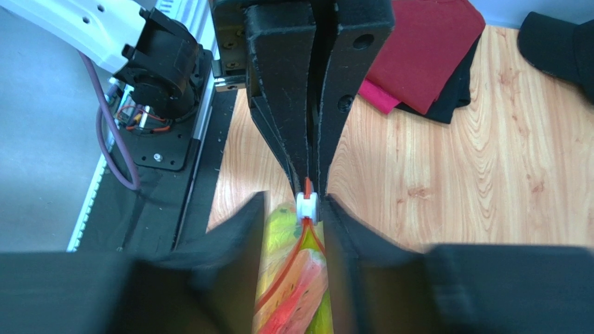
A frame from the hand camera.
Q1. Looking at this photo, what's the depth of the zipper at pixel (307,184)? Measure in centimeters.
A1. Looks like 15.8 centimeters.

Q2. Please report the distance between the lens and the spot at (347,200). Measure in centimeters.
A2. I'd estimate 41.8 centimeters.

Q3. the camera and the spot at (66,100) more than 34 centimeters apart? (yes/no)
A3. yes

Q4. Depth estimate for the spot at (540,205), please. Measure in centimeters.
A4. Around 42.9 centimeters.

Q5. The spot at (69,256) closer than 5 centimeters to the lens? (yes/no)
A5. yes

